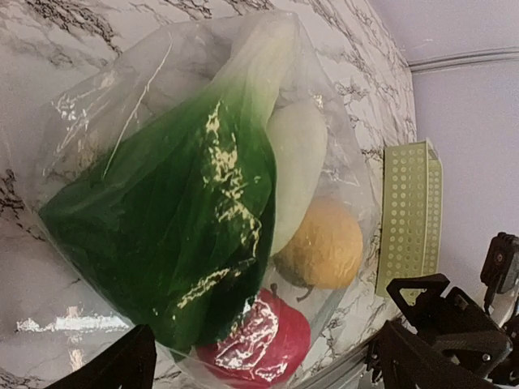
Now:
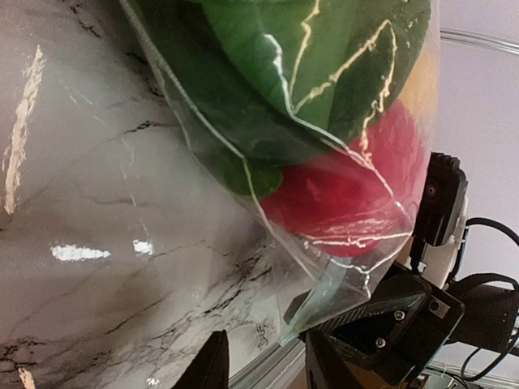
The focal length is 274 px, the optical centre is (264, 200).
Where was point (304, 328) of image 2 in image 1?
moved
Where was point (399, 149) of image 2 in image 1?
moved
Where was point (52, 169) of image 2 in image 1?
[39, 304]
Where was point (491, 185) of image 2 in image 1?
out of view
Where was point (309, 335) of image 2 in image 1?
on the gripper
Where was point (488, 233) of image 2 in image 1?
out of view
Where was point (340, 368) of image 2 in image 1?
on the gripper
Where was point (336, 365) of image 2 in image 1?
on the gripper
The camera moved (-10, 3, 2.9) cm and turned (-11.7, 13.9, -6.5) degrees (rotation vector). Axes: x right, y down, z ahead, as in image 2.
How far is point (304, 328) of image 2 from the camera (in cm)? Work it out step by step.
Same point in image 1: it moved, so can't triangulate
Depth ≈ 11.5 cm
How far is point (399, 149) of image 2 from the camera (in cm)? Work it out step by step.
Same point in image 1: it moved, so can't triangulate
Depth ≈ 7.6 cm
